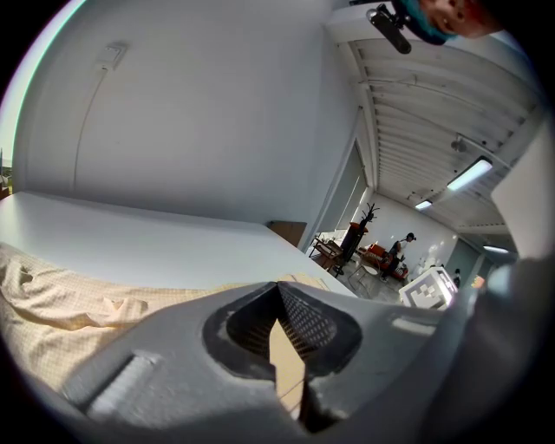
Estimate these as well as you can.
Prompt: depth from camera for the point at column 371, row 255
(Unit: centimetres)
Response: 426.2 centimetres

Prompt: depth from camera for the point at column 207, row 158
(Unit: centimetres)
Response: 50.2 centimetres

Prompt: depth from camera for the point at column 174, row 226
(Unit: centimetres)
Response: 35.0 centimetres

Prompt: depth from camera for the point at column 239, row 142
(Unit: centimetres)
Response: 57.1 centimetres

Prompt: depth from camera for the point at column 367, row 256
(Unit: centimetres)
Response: 435.5 centimetres

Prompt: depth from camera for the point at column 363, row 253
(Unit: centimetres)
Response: 446.4 centimetres

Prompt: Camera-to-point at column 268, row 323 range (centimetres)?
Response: 8.8 centimetres

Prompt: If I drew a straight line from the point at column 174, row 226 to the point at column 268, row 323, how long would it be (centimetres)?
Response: 41.4 centimetres

